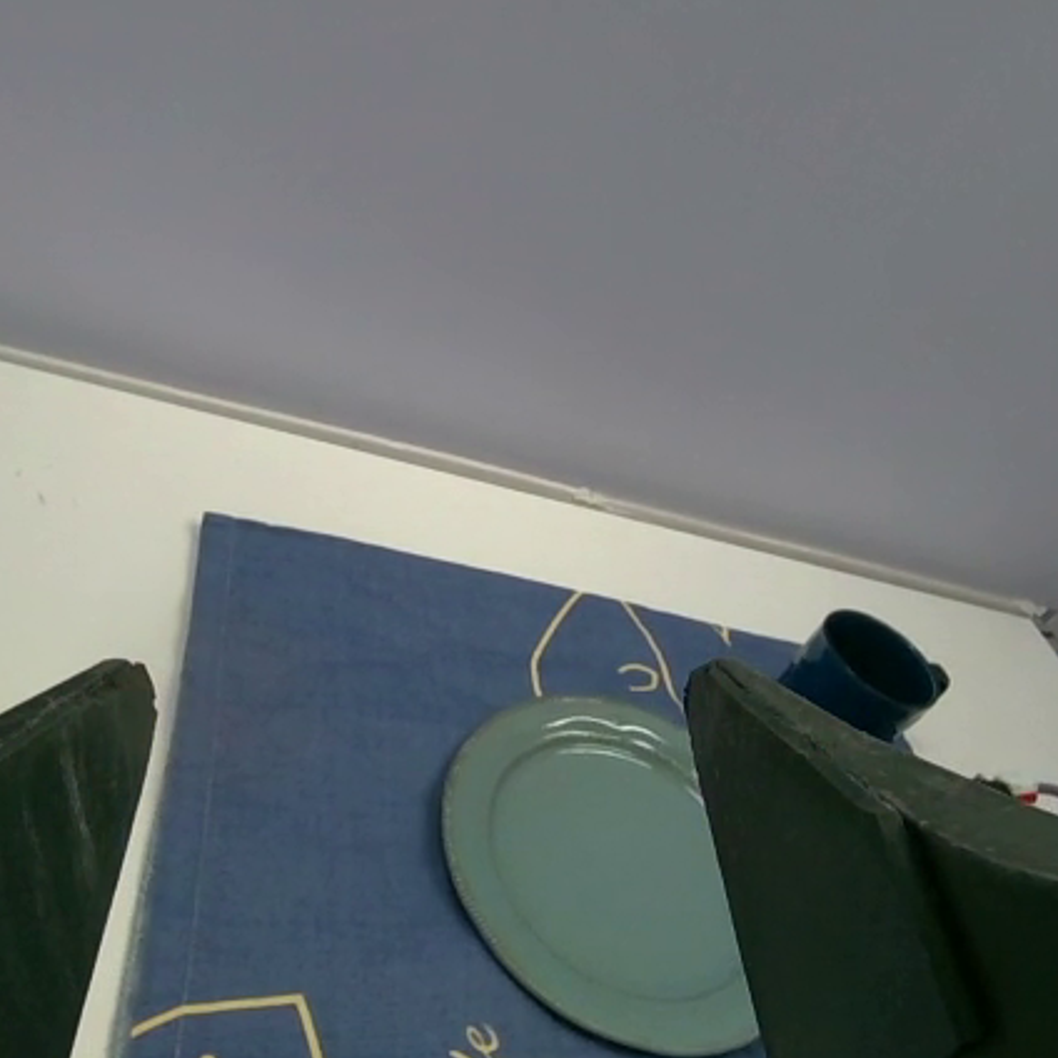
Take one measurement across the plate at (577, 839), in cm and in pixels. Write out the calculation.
Actual span ≈ 20.2 cm
Edge pixels: (543, 701), (626, 1045)
Apparent span = √((626 - 543)² + (1045 - 701)²) = 354 px
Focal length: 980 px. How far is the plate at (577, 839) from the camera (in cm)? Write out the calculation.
Depth = focal length · actual span / apparent span = 980 · 20.2 / 354 = 55.9 cm
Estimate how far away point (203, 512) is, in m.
0.645
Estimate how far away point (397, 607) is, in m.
0.636
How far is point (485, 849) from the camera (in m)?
0.512
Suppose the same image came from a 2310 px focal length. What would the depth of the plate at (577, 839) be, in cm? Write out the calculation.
Depth = focal length · actual span / apparent span = 2310 · 20.2 / 354 = 131.8 cm
